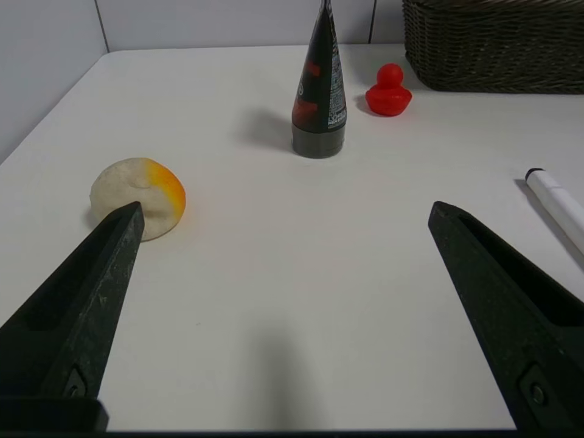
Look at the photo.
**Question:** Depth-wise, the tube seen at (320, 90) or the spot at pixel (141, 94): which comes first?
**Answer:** The tube seen at (320, 90) is nearer the lens.

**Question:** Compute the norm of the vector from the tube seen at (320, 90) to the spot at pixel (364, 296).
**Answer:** They're about 16.9cm apart.

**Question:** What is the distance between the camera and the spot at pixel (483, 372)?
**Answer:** Looks like 21.5cm.

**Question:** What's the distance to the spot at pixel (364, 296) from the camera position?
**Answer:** 24.9cm or so.

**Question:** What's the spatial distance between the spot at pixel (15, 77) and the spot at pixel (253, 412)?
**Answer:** Estimated: 40.2cm.

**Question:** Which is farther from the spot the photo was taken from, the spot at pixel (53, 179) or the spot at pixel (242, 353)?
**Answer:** I'd go with the spot at pixel (53, 179).

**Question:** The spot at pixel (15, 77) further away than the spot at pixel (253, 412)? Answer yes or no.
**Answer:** Yes

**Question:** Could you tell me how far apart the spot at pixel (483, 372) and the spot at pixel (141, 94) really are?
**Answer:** Somewhere around 44.3cm.

